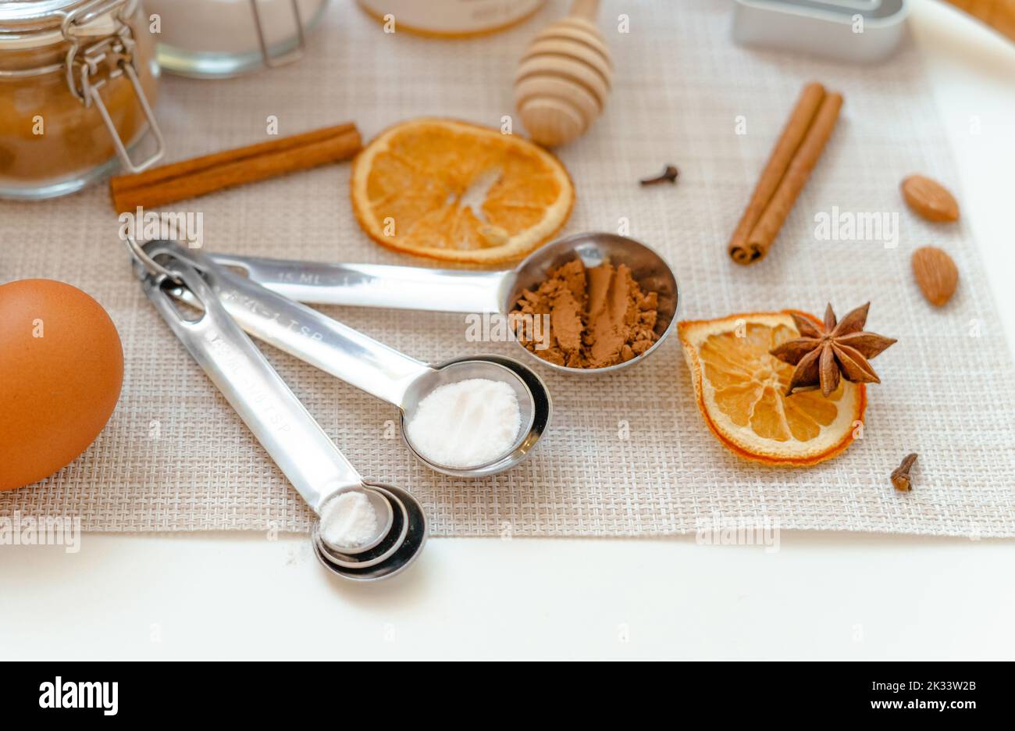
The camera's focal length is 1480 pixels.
Q1. At what distance from the camera does the stainless steel measuring spoon near (467, 281) appear?
A1. 14.7 inches.

Q2. How much is the distance from the spoon with white powder near (425, 394) to the point at (457, 325)?
A2. 1.1 inches.

Q3. How far does the camera sit from the spoon with white powder near (425, 394)?
A3. 14.0 inches.

Q4. Compute the norm of the vector from the point at (22, 465) to the dried orange slice near (459, 192).
A4. 5.4 inches.

